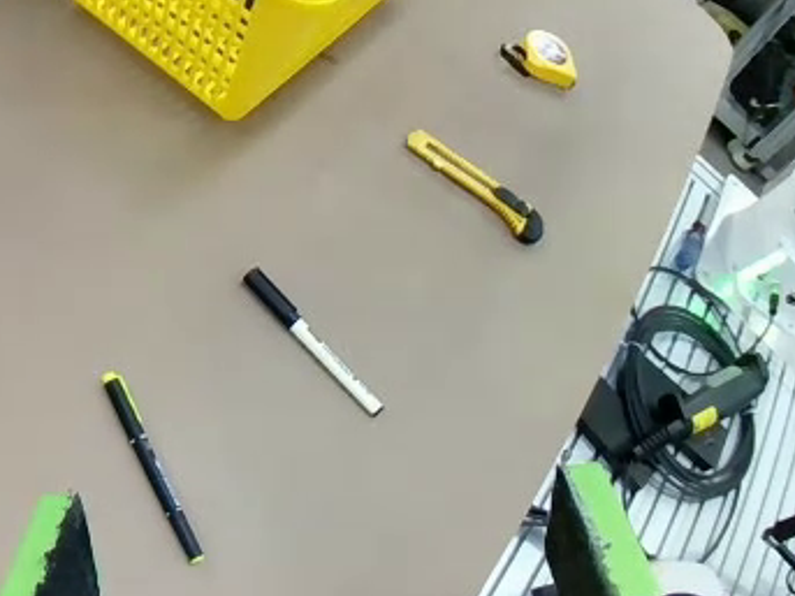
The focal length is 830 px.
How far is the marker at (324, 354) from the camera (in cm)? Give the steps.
Real span ~ 13.7 cm
Edge pixels: (248, 272), (377, 412)
Apparent span = sqrt((377 - 248)**2 + (412 - 272)**2) = 190 px
Depth = focal length * real span / apparent span = 830 * 13.7 / 190 = 59.8 cm
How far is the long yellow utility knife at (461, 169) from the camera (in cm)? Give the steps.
Real span ~ 14.6 cm
Edge pixels: (415, 131), (541, 237)
Apparent span = sqrt((541 - 415)**2 + (237 - 131)**2) = 165 px
Depth = focal length * real span / apparent span = 830 * 14.6 / 165 = 73.4 cm
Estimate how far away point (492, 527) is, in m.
0.578
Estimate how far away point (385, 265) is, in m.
0.658
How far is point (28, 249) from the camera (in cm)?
57.0
